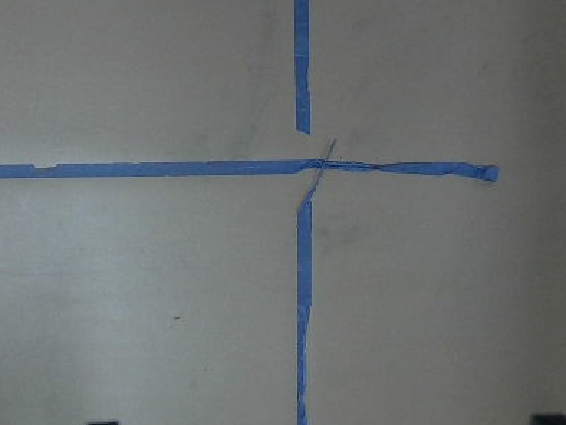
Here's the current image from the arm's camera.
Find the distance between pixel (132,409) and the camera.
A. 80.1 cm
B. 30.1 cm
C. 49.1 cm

C

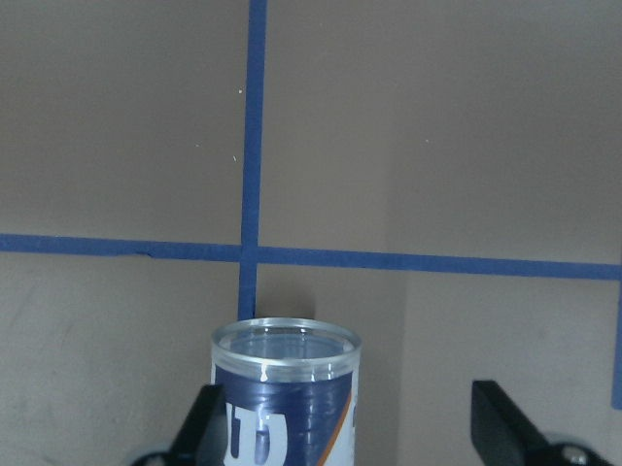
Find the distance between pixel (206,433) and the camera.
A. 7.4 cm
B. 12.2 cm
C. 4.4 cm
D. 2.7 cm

B

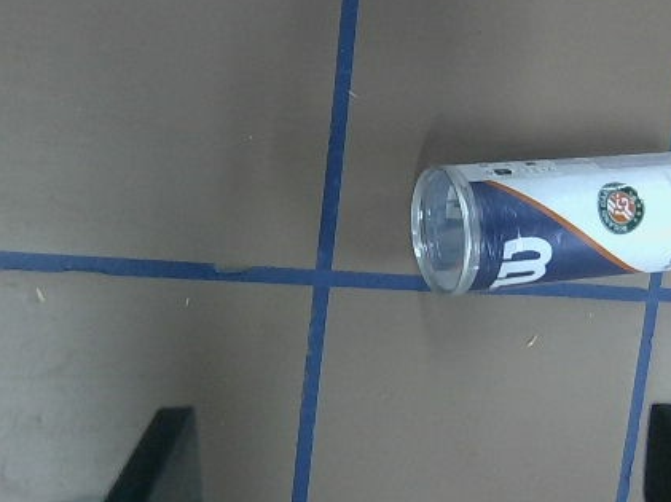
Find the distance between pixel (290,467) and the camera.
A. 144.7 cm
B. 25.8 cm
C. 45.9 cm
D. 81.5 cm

C

